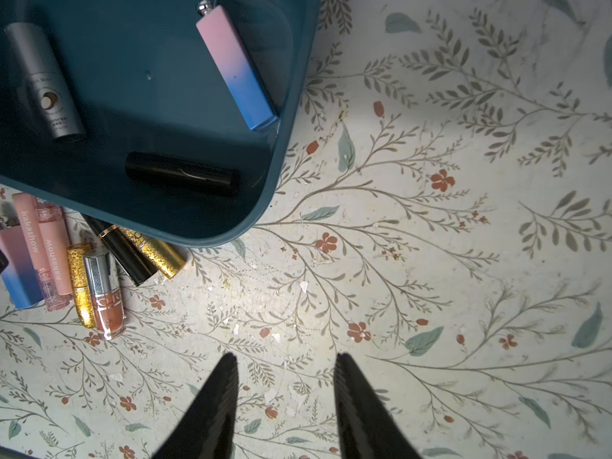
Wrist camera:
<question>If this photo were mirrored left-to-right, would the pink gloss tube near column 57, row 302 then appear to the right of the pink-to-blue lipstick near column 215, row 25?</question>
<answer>Yes.</answer>
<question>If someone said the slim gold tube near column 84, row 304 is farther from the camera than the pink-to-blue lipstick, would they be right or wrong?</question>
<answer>Right.</answer>
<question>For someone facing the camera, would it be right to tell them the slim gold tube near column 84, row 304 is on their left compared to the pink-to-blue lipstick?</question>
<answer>No.</answer>
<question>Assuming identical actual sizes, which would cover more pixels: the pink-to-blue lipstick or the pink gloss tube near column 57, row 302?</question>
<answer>The pink-to-blue lipstick.</answer>
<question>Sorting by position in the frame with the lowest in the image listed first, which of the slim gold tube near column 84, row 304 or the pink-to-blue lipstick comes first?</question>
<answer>The slim gold tube.</answer>
